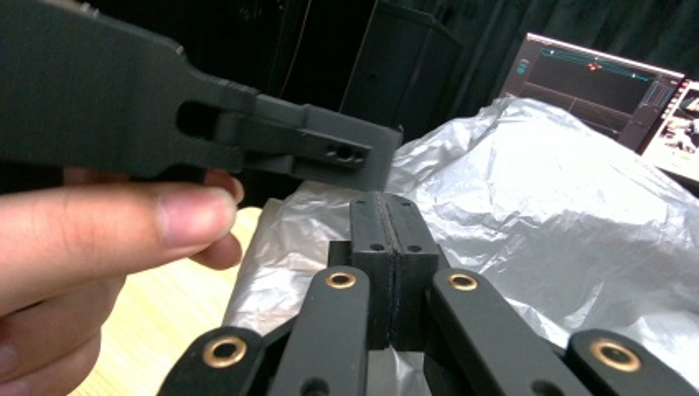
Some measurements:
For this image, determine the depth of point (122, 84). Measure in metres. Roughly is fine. 0.06 meters
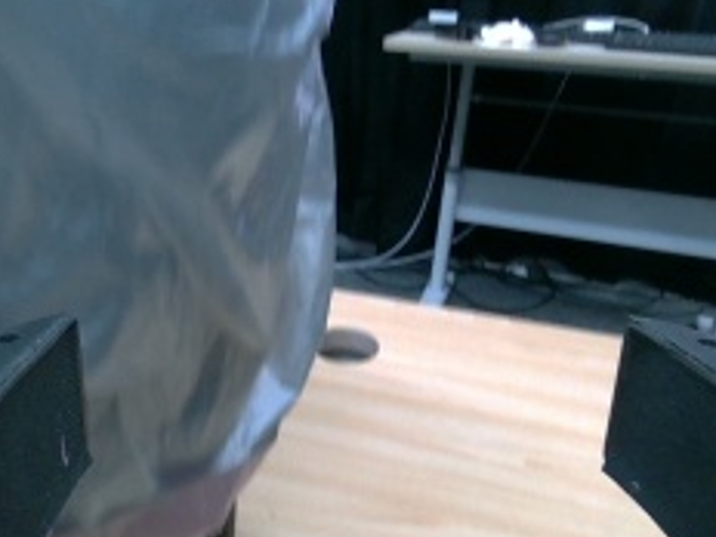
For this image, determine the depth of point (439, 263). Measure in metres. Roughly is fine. 1.90 meters
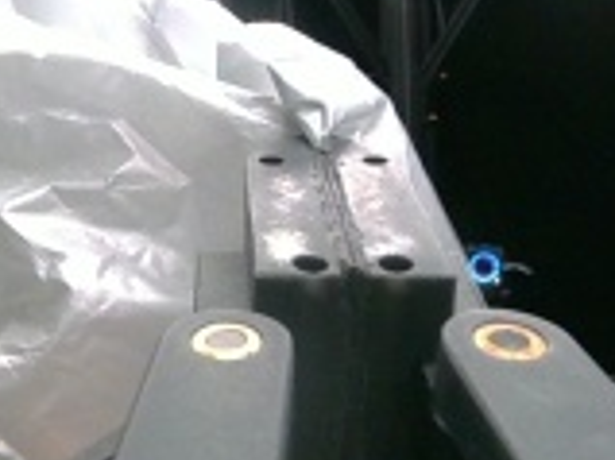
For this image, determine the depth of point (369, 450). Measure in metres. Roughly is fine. 0.09 meters
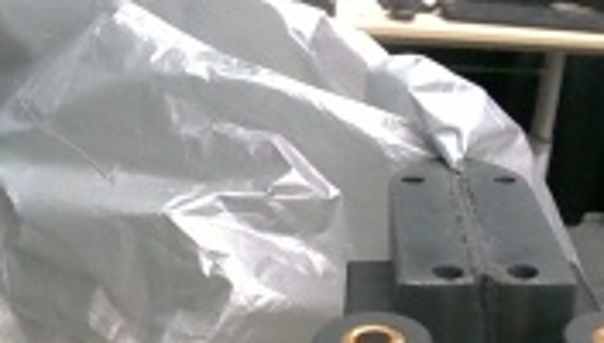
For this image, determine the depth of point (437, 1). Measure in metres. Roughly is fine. 1.67 meters
